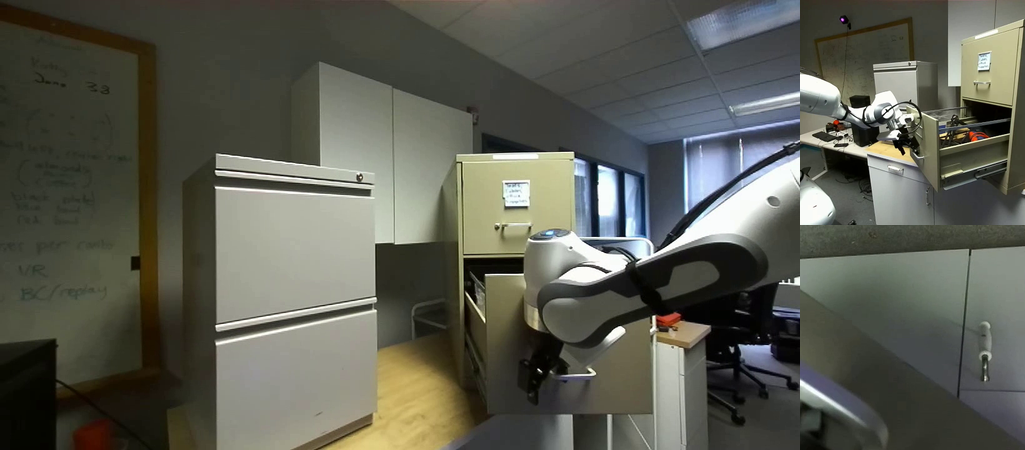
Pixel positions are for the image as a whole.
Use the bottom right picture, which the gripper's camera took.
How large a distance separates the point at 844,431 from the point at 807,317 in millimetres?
70

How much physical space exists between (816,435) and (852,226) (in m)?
1.226

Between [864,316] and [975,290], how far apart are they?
228mm

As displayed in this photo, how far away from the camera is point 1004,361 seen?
642mm

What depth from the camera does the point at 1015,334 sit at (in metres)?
0.709

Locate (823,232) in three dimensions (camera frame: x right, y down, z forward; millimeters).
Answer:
(-280, -331, 1296)

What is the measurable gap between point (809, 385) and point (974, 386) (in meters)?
0.492

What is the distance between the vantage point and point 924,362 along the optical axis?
0.657m

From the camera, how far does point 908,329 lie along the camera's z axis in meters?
0.766

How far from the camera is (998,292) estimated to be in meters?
0.846

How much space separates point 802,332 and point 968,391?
1.441 feet

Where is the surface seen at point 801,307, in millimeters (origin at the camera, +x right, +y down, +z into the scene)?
(-51, -14, 185)

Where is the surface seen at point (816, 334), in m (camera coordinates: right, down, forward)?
(-0.043, -0.001, 0.181)

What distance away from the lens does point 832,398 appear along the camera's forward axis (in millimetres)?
126

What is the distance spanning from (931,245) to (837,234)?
0.293 m

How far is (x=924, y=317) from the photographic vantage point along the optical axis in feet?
2.629

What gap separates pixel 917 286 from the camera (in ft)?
3.068

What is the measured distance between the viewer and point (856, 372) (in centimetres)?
17.9
